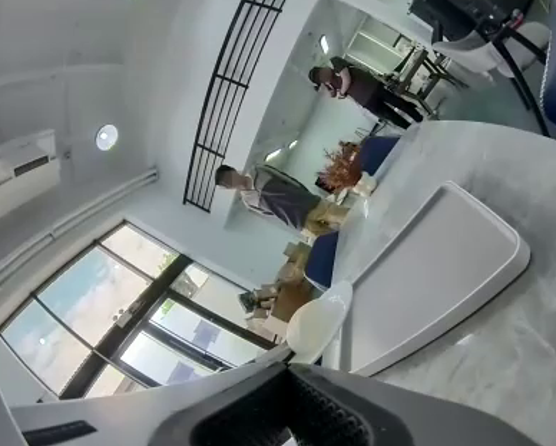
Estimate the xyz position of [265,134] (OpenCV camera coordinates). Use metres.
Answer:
(-0.256, -1.849, 4.449)

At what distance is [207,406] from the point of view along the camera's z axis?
0.057 meters

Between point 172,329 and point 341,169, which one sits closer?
point 341,169

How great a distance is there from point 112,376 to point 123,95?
4899 mm

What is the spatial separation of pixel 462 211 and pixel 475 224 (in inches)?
1.82

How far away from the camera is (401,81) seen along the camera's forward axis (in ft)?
6.842

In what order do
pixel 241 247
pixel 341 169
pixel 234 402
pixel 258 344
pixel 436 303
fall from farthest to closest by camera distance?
pixel 241 247 > pixel 258 344 > pixel 341 169 > pixel 436 303 > pixel 234 402

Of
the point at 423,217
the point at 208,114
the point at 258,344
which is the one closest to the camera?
the point at 423,217

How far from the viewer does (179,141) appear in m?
4.390

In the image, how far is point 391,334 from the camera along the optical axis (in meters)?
0.303

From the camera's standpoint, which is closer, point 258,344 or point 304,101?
point 258,344

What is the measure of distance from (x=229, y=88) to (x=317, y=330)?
4.440 metres

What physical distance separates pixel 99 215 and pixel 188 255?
2.052 metres

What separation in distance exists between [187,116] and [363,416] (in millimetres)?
4980

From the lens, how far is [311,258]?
101.0 centimetres

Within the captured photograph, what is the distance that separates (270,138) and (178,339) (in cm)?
433.7

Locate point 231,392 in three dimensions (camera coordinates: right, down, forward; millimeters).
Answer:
(-19, 64, 67)

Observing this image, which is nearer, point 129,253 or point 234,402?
point 234,402

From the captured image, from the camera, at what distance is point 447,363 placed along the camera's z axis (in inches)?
7.30

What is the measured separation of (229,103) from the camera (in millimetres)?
3882

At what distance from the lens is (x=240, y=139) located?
4195 mm

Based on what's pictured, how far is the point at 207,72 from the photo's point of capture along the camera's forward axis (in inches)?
141.57

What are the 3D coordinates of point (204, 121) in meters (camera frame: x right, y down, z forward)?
(-1.454, -2.044, 4.125)
